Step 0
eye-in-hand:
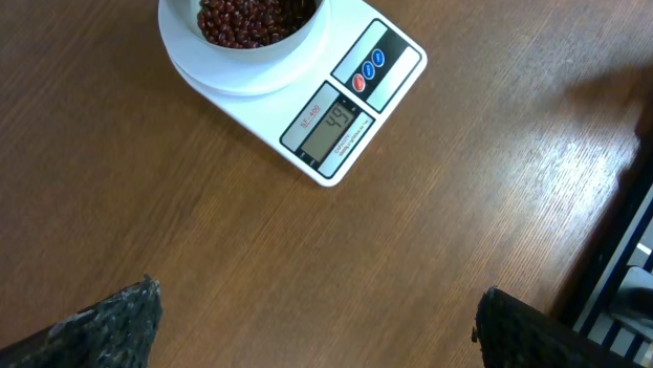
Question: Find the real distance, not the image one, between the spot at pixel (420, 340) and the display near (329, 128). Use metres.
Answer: 0.20 meters

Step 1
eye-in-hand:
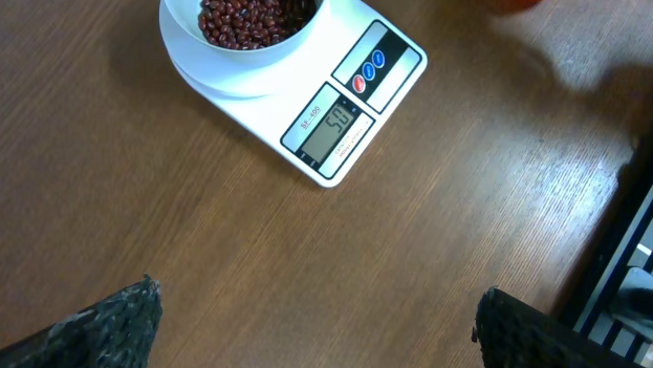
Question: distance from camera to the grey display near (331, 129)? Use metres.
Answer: 0.29 meters

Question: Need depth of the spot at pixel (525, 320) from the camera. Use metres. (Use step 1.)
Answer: 0.08 meters

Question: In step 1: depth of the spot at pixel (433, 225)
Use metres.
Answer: 0.30 meters

